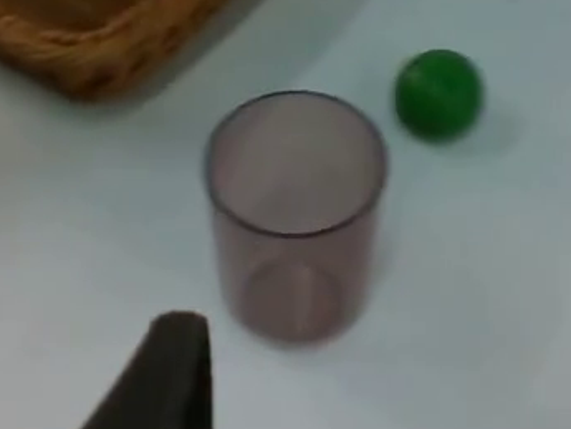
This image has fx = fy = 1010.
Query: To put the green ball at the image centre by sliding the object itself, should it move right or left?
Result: Left.
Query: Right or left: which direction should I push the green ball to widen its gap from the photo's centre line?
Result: Right.
